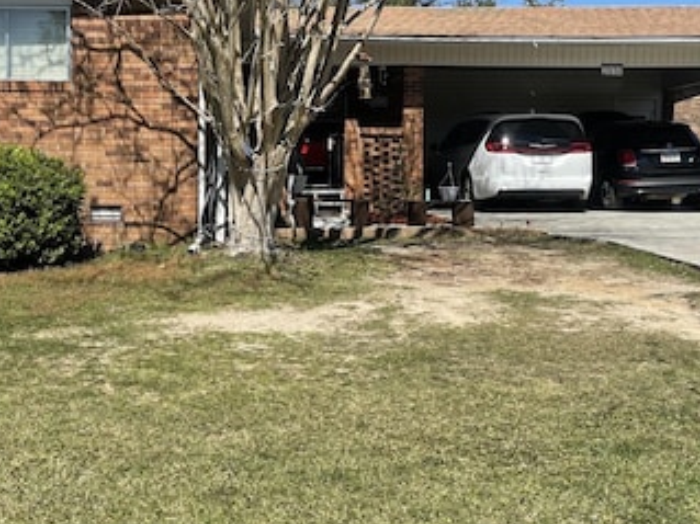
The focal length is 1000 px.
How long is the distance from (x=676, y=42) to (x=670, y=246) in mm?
4745

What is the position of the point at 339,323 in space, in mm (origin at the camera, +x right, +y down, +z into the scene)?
(-96, 469, 7801)

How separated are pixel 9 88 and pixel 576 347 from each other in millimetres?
7313

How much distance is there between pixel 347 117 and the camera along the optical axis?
15405 millimetres

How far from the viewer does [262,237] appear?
10.3m

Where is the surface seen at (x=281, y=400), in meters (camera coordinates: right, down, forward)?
(-0.38, 0.76, 5.56)

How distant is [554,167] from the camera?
1527cm

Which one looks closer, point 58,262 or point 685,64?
point 58,262

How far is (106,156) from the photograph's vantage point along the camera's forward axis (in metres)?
11.4

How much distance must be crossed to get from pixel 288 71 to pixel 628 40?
6880 millimetres

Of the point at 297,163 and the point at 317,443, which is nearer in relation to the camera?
the point at 317,443

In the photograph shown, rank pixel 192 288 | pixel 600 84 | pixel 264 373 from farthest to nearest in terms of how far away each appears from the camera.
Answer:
pixel 600 84 > pixel 192 288 > pixel 264 373

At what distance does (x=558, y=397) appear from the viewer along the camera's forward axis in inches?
229

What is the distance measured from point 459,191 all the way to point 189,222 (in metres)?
5.56

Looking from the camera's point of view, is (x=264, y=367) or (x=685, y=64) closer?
(x=264, y=367)

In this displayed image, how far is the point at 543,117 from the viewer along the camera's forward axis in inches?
607

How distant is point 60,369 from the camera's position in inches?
239

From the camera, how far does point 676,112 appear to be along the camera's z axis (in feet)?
78.7

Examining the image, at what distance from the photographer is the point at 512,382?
612 centimetres

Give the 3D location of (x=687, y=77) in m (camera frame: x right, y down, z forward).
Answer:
(6.27, -3.49, 19.62)

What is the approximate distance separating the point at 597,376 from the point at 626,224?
8.67 m

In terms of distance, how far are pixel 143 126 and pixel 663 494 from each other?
8.41 metres

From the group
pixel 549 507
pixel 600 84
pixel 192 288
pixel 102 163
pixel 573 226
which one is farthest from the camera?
pixel 600 84
